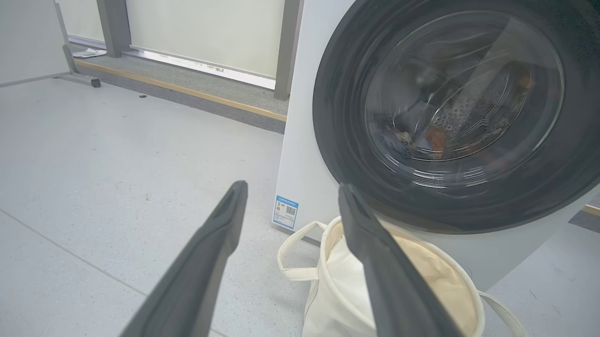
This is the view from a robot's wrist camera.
| est. distance the surface at 515,235 to the surface at 127,300 (inches) | 33.9 |
| farther from camera (the surface at 524,289 vs the surface at 146,285) | surface at 524,289 |
| the surface at 450,41 camera range (inches) | 14.4 |
